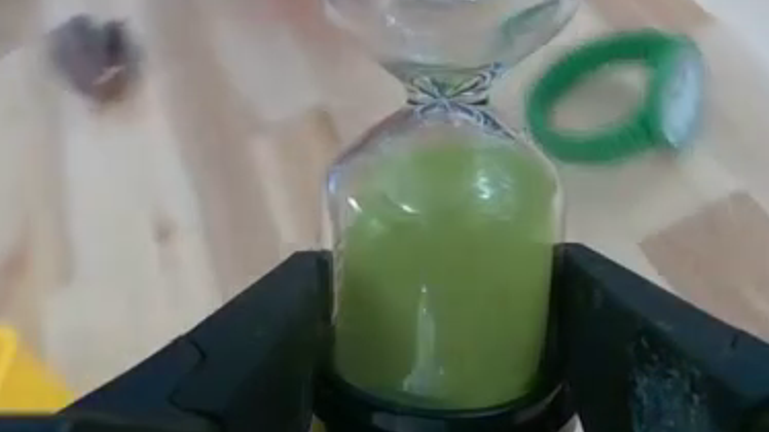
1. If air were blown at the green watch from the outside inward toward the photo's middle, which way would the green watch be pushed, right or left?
left
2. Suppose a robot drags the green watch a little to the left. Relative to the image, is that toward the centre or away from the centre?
toward the centre
